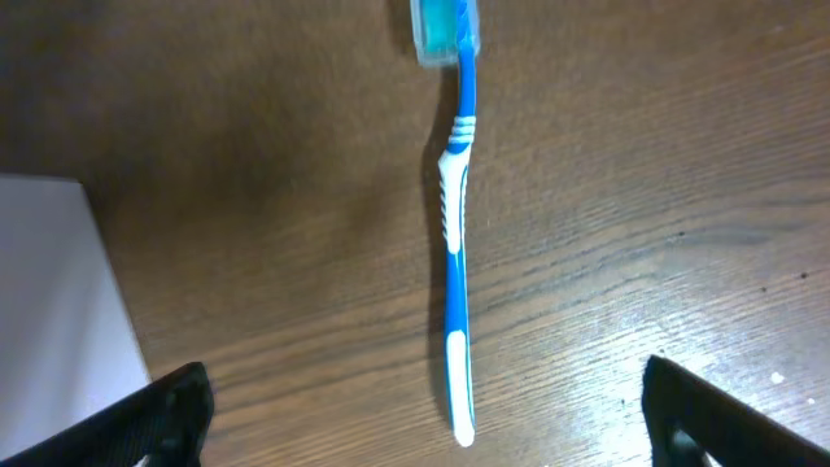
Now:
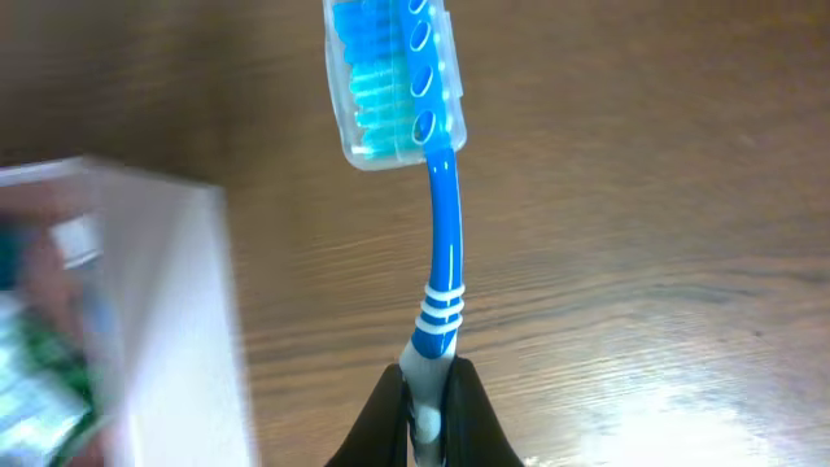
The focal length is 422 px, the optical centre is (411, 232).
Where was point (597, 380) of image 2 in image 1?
[617, 360]
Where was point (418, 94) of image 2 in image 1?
moved
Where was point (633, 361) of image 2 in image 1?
[657, 331]
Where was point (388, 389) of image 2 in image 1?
on the gripper
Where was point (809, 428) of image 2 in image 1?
out of view
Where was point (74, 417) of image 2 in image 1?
out of view
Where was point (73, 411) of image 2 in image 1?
out of view
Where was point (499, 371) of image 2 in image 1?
[501, 366]
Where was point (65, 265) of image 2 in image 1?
out of view
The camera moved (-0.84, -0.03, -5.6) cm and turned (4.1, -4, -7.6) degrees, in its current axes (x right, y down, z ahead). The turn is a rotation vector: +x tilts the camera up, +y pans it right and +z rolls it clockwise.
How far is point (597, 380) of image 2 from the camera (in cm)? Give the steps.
Match in image 1: (617, 360)
Lens distortion: small
With the camera's turn undone = (617, 360) rotated by (-4.1, 4, 7.6) degrees = (639, 429)
Disparity in y = 429 − 380 = 49 px
Pixels from centre = 429 − 232 = 197 px
Depth = (focal length × move down − pixels from centre × move ahead) / disparity = (422 × (-0.03) − 197 × (-5.6)) / 49 = (-12.66 − (-1103.2)) / 49 = 1090.54 / 49 = 22.3 cm
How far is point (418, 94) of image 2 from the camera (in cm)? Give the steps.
Match in image 1: it moved, so can't triangulate
Estimated depth ≈ 8.0 cm
